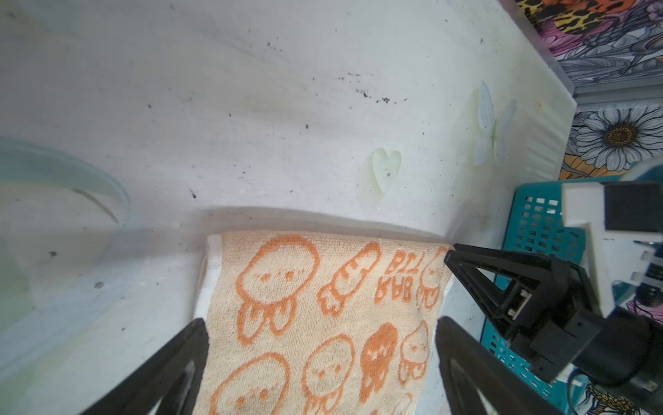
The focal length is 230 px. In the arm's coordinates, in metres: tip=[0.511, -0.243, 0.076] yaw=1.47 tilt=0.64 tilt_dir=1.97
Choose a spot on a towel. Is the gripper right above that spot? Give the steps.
Towel: pixel (318, 309)
Going straight down, the gripper lands at: (271, 278)
Offset right in the image ≈ 0.033 m
Offset up in the image ≈ -0.033 m
Image right, in the arm's axes = (cos(yaw), sin(yaw)) = (cos(1.47), sin(1.47)) = (0.101, 0.995)
Image up, in the arm's axes = (-sin(yaw), cos(yaw)) = (-0.995, 0.101)
Move = offset right × image right + offset up × image up = 0.033 × (0.101, 0.995) + (-0.033) × (-0.995, 0.101) = (0.036, 0.030) m
New position = tip + move = (0.511, -0.243) + (0.036, 0.030) = (0.547, -0.213) m
Distance to move = √(0.036² + 0.030²) = 0.047 m
Lined up (within 0.02 m)? 0.047 ≥ 0.02, so no
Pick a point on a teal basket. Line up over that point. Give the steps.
Teal basket: pixel (537, 234)
Going straight down, the gripper lands at: (271, 278)
Offset right in the image ≈ 0.362 m
Offset up in the image ≈ -0.033 m, ignoring height (the point only appears above the landing spot because of the viewpoint)
Image right, in the arm's axes = (cos(yaw), sin(yaw)) = (cos(1.47), sin(1.47)) = (0.101, 0.995)
Image up, in the arm's axes = (-sin(yaw), cos(yaw)) = (-0.995, 0.101)
Move = offset right × image right + offset up × image up = 0.362 × (0.101, 0.995) + (-0.033) × (-0.995, 0.101) = (0.069, 0.357) m
New position = tip + move = (0.511, -0.243) + (0.069, 0.357) = (0.580, 0.114) m
Distance to move = √(0.069² + 0.357²) = 0.364 m
Lined up to begin with (within 0.02 m)? 0.364 ≥ 0.02, so no
